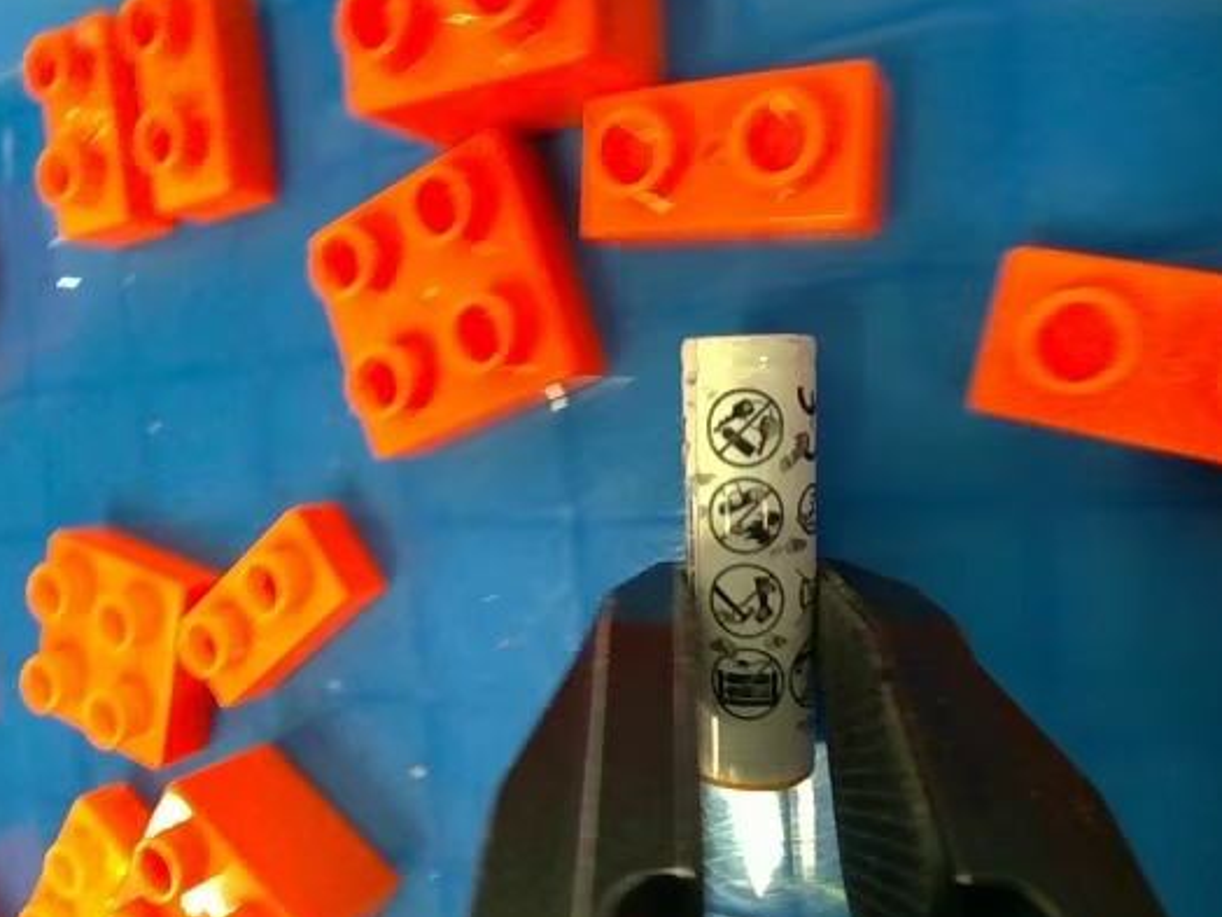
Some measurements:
Query: Give me the width of the battery, please.
Result: It measures about 0.5 in.
Query: What's the physical length of the battery?
Result: 1.9 in.
Query: What's the distance to the battery from the camera position?
Result: Roughly 3.7 in.
